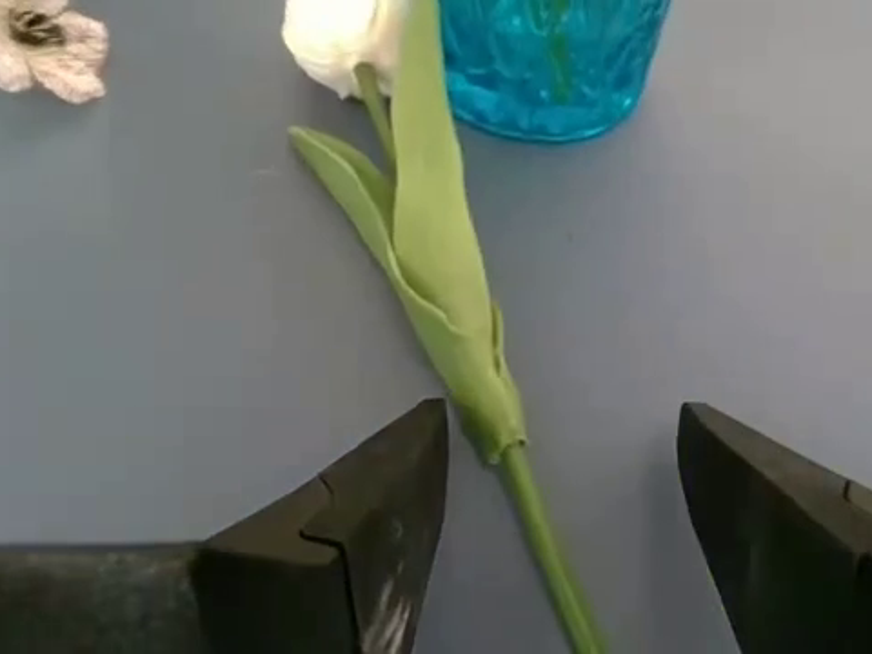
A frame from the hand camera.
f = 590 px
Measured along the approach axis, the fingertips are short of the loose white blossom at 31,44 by 5.7 centimeters.
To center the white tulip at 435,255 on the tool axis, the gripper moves 2.5 centimeters to the left and 3.0 centimeters up.
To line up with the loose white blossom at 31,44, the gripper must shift left.
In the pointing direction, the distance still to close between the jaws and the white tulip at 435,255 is 1.1 centimeters.
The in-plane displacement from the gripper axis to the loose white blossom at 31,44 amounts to 12.5 centimeters to the left and 7.1 centimeters up.
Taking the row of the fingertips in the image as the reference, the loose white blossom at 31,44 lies above it.
